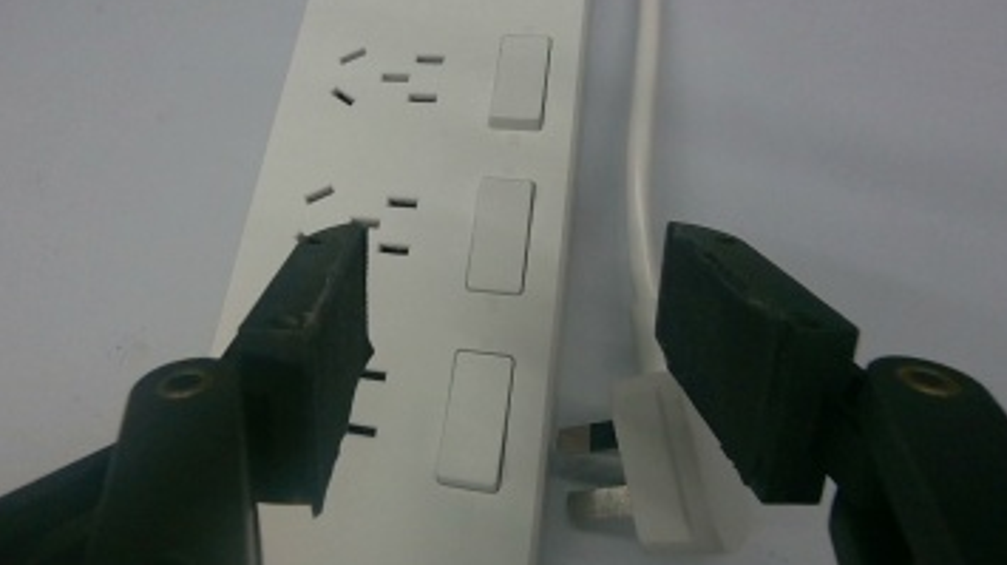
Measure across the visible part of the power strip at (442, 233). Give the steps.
Real size ≈ 8.5 cm
Edge pixels: (247, 216), (567, 245)
Apparent size = √((567 - 247)² + (245 - 216)²) = 321 px
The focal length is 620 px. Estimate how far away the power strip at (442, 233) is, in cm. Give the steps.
Depth = focal length · real size / apparent size = 620 · 8.5 / 321 = 16.4 cm
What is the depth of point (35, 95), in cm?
22.8
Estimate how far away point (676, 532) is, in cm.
11.6
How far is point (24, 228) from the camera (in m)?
0.207
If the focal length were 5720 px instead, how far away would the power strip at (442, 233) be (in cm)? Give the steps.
Depth = focal length · real size / apparent size = 5720 · 8.5 / 321 = 151.5 cm
